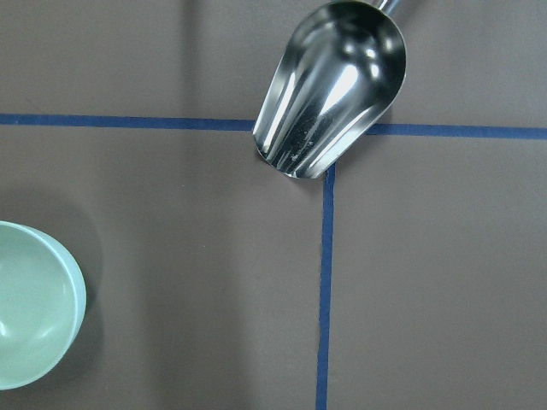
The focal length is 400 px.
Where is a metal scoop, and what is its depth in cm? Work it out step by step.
Pixel: (338, 77)
Edges: (281, 60), (386, 108)
Size in the image = √((386 - 281)² + (108 - 60)²) = 115 px
Physical size ≈ 9.4 cm
Distance from the camera = focal length · physical size / size in the image = 400 · 9.4 / 115 = 32.7 cm
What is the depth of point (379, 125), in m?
0.352
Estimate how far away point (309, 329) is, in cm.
36.2
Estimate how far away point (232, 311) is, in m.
0.363
